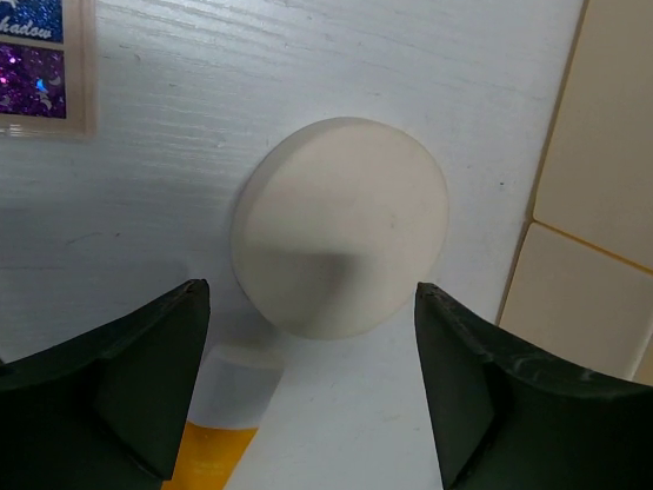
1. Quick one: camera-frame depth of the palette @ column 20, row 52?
roughly 11.6 cm
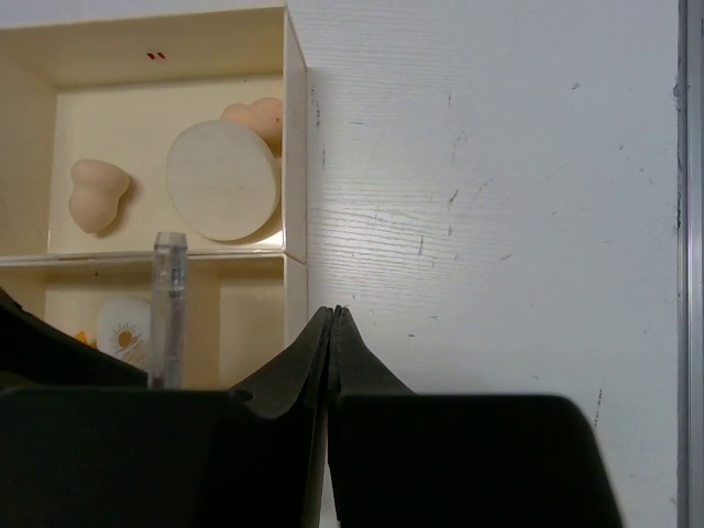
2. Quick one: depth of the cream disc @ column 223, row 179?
roughly 31.2 cm
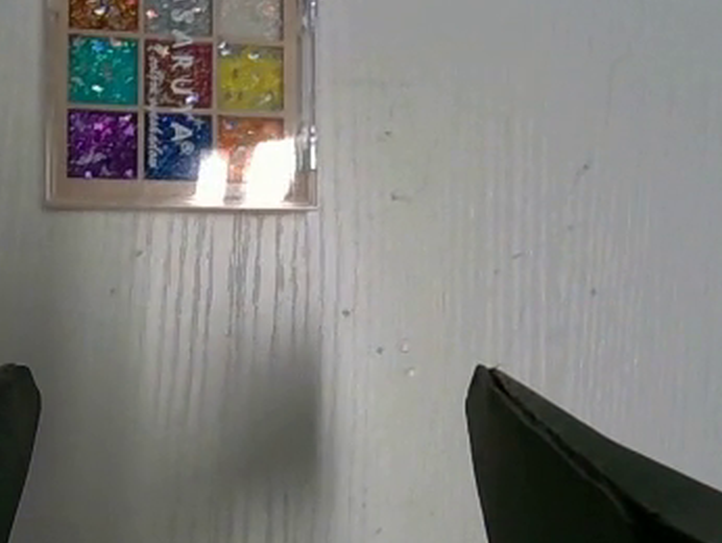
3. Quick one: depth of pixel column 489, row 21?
roughly 24.3 cm
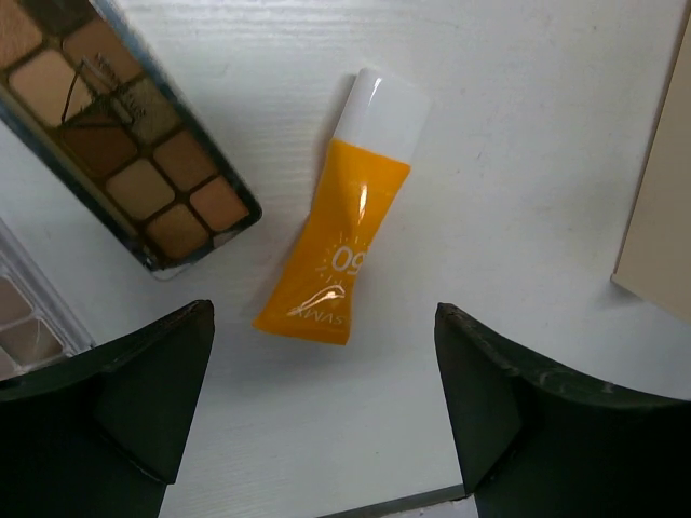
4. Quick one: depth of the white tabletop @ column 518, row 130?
roughly 19.3 cm
